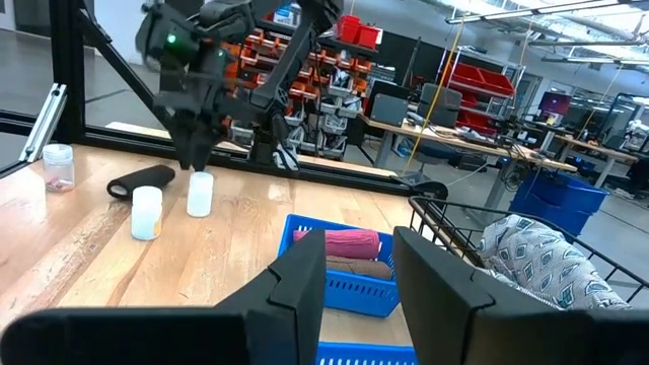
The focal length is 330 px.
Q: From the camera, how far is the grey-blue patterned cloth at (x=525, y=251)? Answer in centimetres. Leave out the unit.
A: 37.6
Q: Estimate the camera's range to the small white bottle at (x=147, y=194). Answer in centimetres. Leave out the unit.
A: 40.2
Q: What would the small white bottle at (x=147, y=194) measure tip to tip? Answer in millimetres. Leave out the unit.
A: 67
